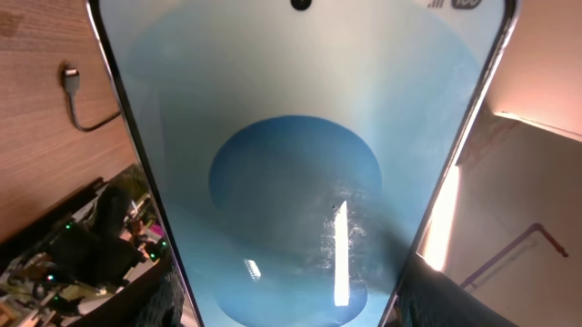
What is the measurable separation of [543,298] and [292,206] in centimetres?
265.7

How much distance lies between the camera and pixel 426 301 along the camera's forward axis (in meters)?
0.071

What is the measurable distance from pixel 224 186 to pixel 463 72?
0.061 meters

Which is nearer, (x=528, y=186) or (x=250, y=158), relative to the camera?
(x=250, y=158)

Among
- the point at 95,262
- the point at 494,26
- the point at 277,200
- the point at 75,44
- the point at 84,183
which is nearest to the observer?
the point at 494,26

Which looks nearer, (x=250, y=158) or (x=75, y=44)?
(x=250, y=158)

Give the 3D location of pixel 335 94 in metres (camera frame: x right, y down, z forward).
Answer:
(0.009, -0.015, 0.064)

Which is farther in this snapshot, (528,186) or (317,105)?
(528,186)

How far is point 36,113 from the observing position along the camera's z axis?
0.256m

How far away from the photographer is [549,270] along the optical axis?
1941 millimetres

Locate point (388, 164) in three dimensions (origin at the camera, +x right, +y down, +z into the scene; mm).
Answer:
(24, 0, 73)

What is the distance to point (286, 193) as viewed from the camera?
7.8 centimetres

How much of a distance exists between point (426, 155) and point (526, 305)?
2.675 metres

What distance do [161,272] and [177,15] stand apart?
0.062 metres

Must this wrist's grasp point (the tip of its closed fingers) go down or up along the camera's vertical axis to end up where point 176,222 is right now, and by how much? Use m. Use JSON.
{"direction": "up", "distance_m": 0.017}

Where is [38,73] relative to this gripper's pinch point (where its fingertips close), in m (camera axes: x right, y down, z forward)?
(-0.191, -0.103, 0.126)

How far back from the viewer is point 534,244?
2021 millimetres

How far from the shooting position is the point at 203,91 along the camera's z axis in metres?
0.064

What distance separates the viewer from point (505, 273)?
6.955 ft

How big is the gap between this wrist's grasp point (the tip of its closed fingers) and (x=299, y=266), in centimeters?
0.5

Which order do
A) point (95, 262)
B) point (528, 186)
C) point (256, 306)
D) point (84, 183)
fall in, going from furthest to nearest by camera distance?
1. point (528, 186)
2. point (84, 183)
3. point (95, 262)
4. point (256, 306)

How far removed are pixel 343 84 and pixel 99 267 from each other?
0.561 meters

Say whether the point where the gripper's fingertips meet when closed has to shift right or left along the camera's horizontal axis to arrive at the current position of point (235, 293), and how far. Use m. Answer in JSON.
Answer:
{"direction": "left", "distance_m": 0.018}

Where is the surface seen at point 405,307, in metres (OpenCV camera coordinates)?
(0.033, 0.041, 0.084)

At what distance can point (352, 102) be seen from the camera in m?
0.065

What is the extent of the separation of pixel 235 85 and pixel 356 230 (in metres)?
0.051

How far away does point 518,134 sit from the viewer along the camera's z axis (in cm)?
220.0
